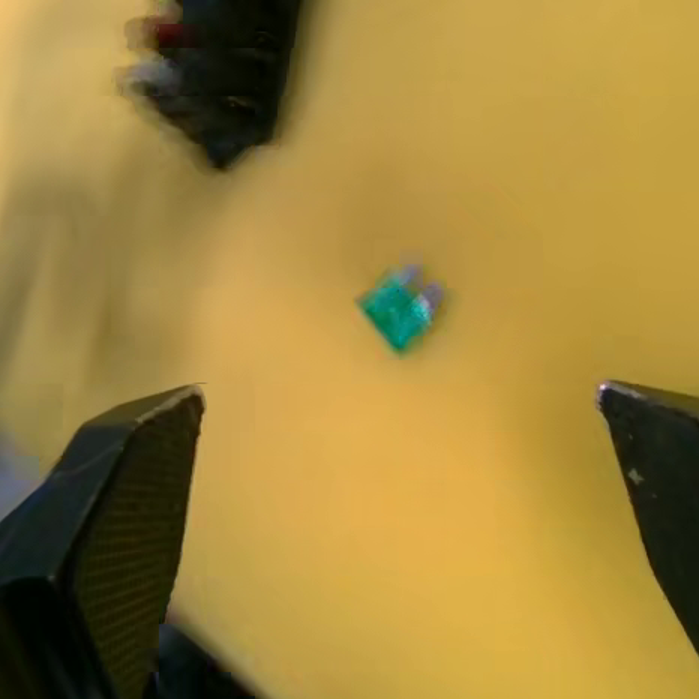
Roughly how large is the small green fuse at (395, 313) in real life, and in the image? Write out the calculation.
True size: about 1.6 cm
Endpoints: (377, 330), (431, 282)
Apparent size = sqrt((431 - 377)^2 + (330 - 282)^2) = 72 px
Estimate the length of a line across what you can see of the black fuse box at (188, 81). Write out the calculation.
True size: about 4.6 cm
Endpoints: (126, 78), (285, 86)
Apparent size = sqrt((285 - 126)^2 + (86 - 78)^2) = 159 px
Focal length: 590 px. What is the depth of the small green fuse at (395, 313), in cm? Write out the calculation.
Depth = focal length * true size / apparent size = 590 * 1.6 / 72 = 13.1 cm
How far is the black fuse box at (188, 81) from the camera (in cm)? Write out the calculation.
Depth = focal length * true size / apparent size = 590 * 4.6 / 159 = 17.1 cm
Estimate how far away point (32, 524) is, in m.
0.060
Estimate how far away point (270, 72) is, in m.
0.170
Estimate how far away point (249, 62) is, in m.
0.170
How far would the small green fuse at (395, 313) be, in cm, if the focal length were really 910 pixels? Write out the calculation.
Depth = focal length * true size / apparent size = 910 * 1.6 / 72 = 20.2 cm
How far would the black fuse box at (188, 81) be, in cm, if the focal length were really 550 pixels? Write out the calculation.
Depth = focal length * true size / apparent size = 550 * 4.6 / 159 = 15.9 cm
